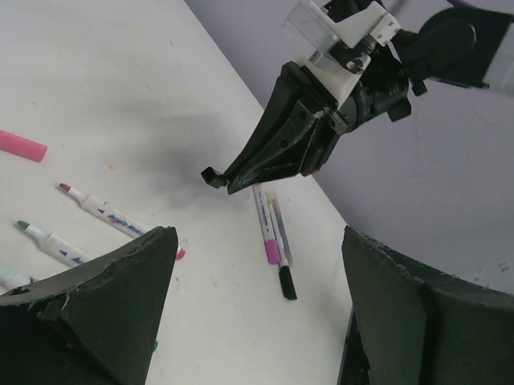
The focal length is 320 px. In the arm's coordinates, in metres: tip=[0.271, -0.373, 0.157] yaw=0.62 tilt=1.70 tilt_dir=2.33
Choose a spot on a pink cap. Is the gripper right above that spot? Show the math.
Pink cap: pixel (13, 143)
Going straight down, the gripper lands at: (114, 330)
Offset right in the image ≈ -0.120 m
Offset up in the image ≈ 0.085 m
Image right, in the arm's axes = (cos(yaw), sin(yaw)) = (cos(0.62), sin(0.62)) = (0.814, 0.581)
Image up, in the arm's axes = (-sin(yaw), cos(yaw)) = (-0.581, 0.814)
Move = offset right · image right + offset up · image up = -0.120 · (0.814, 0.581) + 0.085 · (-0.581, 0.814) = (-0.147, -0.001) m
New position = tip + move = (0.271, -0.373) + (-0.147, -0.001) = (0.124, -0.374) m
Length of the move = √((-0.147)² + (-0.001)²) = 0.147 m
Lined up (within 0.02 m)? 0.147 ≥ 0.02, so no
